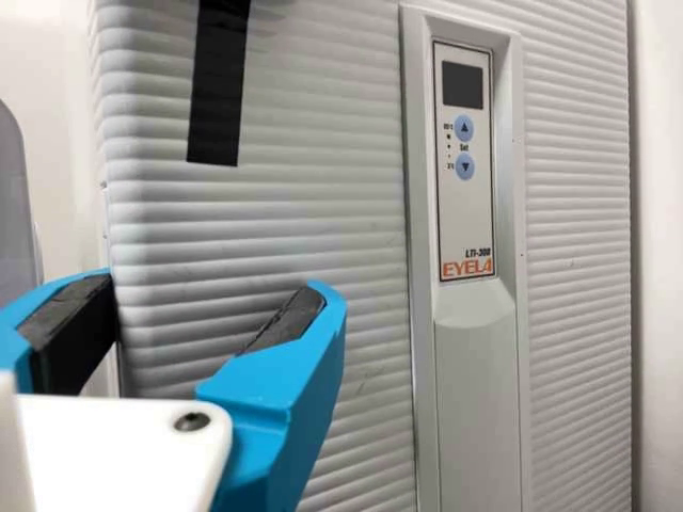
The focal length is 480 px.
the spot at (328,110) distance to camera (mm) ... 192
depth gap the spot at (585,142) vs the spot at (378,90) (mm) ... 58
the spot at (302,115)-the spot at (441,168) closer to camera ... spot at (302,115)
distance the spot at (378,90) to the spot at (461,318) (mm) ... 111
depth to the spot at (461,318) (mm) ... 230
